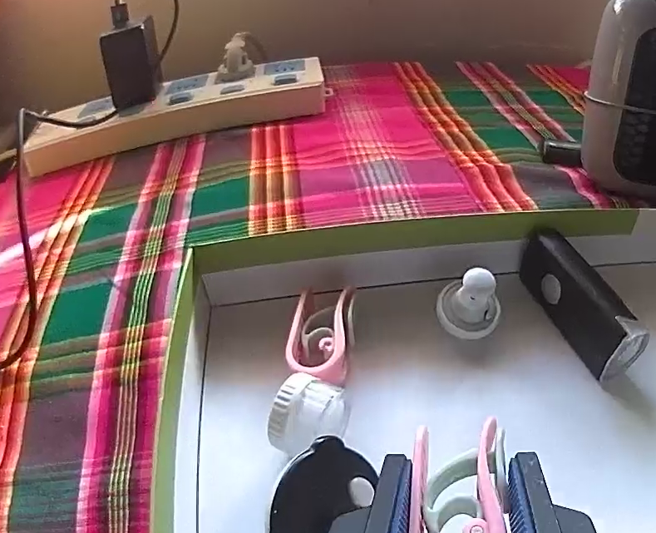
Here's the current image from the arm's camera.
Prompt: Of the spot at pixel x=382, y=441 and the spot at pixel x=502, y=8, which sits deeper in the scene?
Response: The spot at pixel x=502, y=8.

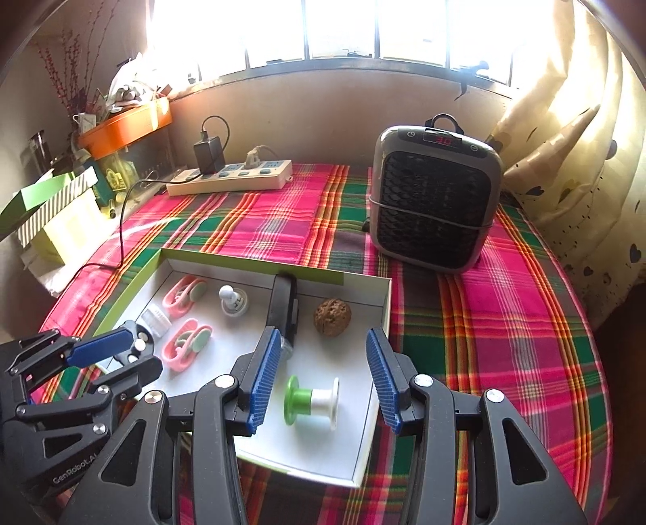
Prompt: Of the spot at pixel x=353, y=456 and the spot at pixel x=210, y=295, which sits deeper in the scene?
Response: The spot at pixel x=210, y=295.

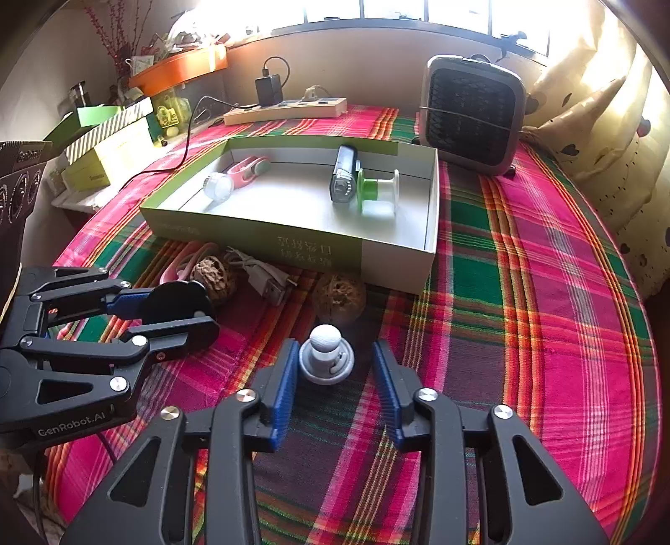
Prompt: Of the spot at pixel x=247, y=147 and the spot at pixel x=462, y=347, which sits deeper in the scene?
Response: The spot at pixel x=247, y=147.

